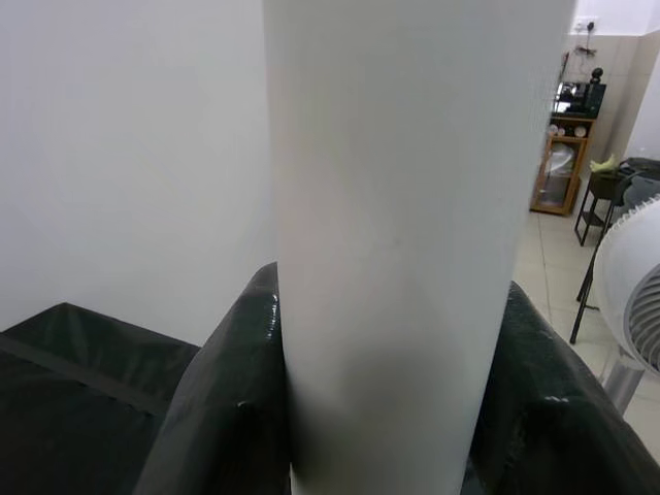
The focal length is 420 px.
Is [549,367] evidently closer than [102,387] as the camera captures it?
Yes

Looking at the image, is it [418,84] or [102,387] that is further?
[102,387]

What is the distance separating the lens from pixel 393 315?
5.4 cm

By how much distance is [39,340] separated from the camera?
0.529 metres

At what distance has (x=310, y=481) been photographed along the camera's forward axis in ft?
0.221

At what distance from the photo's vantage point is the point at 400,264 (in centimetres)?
5.4

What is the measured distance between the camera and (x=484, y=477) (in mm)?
64

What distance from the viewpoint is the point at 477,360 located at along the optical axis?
0.195 feet

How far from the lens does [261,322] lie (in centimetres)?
6.4

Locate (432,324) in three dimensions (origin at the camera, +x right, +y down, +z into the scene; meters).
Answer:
(0.013, 0.010, 0.055)

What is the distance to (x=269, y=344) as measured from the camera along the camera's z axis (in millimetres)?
60

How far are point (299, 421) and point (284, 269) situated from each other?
24 millimetres

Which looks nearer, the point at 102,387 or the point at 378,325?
the point at 378,325

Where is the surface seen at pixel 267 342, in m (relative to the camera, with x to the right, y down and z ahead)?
(-0.010, 0.014, 0.060)

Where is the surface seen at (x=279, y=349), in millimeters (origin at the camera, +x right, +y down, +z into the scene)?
(-8, 15, 62)

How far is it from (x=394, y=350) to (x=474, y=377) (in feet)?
0.047

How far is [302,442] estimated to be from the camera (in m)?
0.065

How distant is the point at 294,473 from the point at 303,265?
0.038 metres

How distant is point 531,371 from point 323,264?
3.2 cm

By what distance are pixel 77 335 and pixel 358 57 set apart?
23.99 inches
